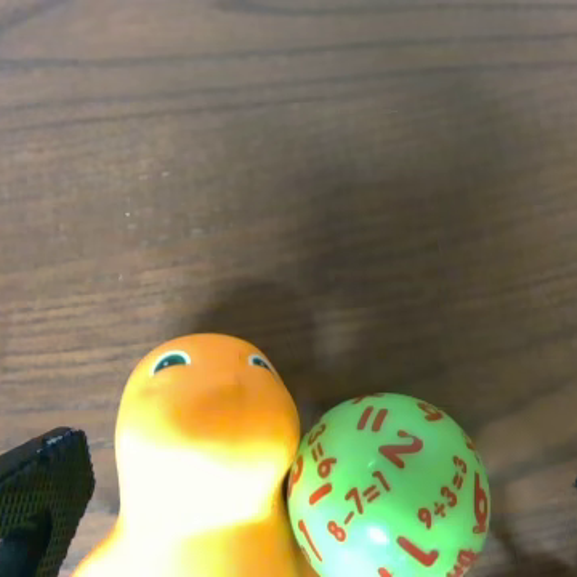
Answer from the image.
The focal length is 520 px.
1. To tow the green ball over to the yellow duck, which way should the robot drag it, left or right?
left
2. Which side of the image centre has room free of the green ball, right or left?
left
